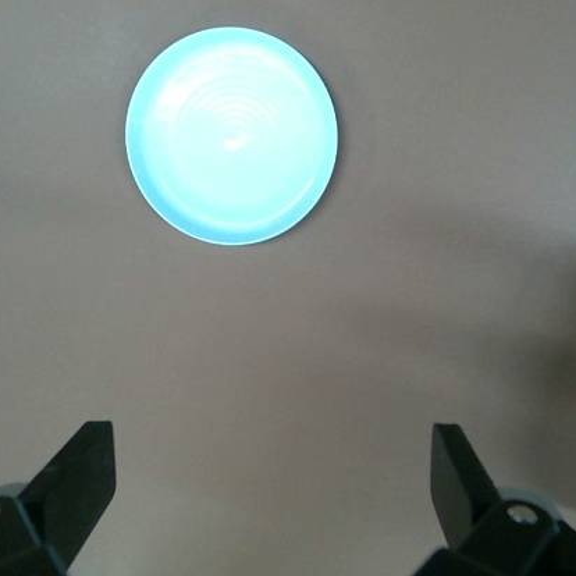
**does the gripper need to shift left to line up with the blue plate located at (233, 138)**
yes

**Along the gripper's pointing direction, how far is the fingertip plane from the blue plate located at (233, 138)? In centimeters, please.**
About 32.6cm, forward only.

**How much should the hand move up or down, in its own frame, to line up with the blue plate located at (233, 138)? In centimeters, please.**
Go 13.2cm up.

